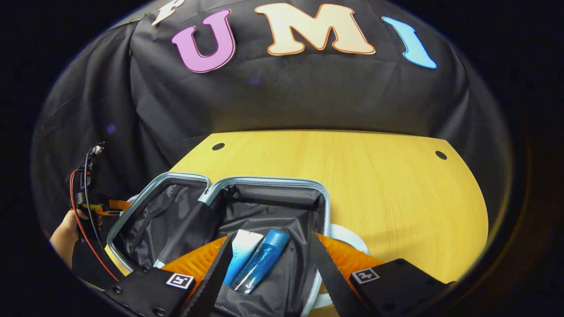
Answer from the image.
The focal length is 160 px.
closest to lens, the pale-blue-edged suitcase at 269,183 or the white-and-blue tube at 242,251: white-and-blue tube
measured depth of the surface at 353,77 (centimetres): 46.0
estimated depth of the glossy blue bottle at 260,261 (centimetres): 20.2
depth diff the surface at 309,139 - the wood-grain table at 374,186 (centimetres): 22.3
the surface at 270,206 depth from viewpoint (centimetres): 31.4
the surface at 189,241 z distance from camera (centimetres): 20.5
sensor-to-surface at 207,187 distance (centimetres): 29.4
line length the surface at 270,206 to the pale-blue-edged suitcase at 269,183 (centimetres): 6.3
